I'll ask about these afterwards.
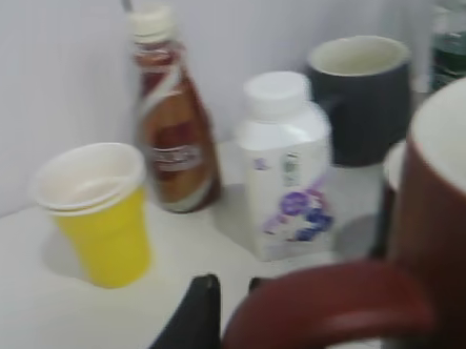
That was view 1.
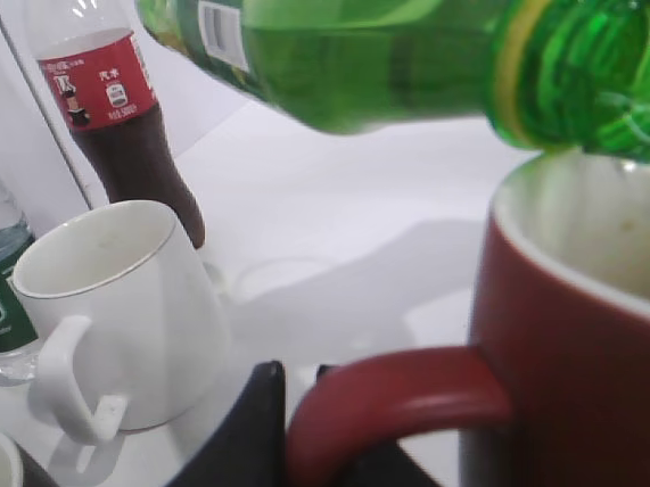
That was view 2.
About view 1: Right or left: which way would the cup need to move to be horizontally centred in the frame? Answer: right
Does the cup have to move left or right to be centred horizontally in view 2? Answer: left
